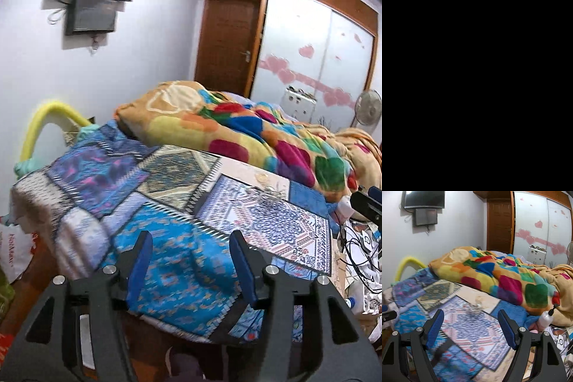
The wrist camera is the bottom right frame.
camera range gap the surface at x=440, y=261 over the multicoloured blanket at pixel x=502, y=280: 9.3in
camera-to-surface at x=472, y=266 distance: 27.2in
measured depth of the surface at x=546, y=311: 12.6in
the surface at x=419, y=336 distance to camera: 2.4in
